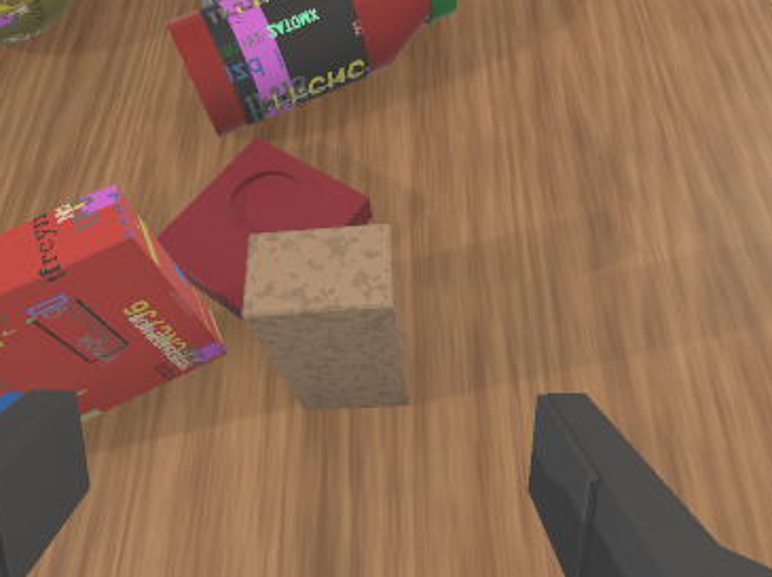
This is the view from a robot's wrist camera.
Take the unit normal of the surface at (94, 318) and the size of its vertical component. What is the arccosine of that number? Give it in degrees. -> 90°.
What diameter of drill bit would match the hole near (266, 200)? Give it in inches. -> 1.3 inches.
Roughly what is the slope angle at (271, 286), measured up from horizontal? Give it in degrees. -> 0°.
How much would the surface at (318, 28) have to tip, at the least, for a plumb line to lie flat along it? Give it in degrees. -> 41°.
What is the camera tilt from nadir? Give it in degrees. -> 29°.
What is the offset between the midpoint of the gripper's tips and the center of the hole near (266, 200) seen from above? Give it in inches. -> 5.3 inches.
